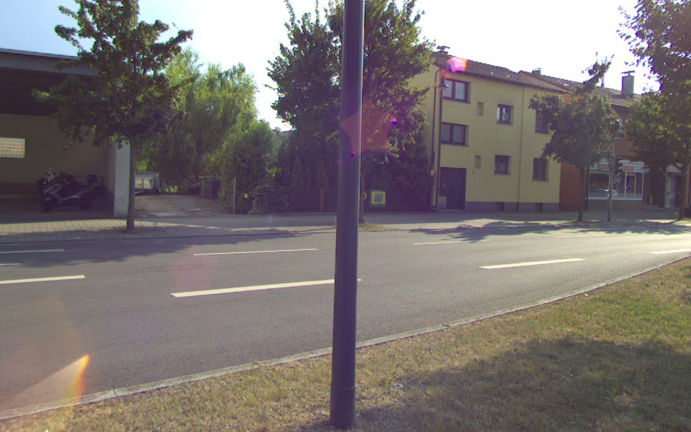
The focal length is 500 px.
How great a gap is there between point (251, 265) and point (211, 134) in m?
20.7

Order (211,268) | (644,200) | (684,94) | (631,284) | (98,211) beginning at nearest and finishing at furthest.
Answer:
1. (684,94)
2. (631,284)
3. (211,268)
4. (98,211)
5. (644,200)

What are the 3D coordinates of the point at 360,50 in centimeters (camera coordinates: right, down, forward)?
(8, -84, 261)

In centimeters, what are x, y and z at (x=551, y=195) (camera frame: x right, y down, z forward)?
(1265, -123, 3186)

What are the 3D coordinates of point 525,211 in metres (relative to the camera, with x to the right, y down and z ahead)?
(9.43, -0.28, 27.10)

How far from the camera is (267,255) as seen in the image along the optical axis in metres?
9.81

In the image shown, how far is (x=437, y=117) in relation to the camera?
25.6 meters

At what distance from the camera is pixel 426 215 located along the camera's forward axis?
2226 cm

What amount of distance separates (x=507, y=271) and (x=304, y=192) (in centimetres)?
1382

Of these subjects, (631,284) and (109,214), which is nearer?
(631,284)

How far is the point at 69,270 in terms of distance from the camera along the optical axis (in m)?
7.39

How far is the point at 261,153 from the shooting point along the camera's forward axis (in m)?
26.2

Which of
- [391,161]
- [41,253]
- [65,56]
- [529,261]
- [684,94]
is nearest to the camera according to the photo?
[684,94]

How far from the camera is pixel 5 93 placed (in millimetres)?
20999

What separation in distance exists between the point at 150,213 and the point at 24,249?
774 cm

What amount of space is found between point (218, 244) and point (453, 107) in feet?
59.8

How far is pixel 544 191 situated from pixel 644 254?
20416mm

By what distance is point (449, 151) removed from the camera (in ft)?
86.4

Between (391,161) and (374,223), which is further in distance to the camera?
(391,161)

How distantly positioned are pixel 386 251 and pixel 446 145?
16.5 m

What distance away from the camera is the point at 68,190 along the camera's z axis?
59.1 feet

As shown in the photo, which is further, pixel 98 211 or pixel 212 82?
pixel 212 82

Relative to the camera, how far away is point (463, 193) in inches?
1075
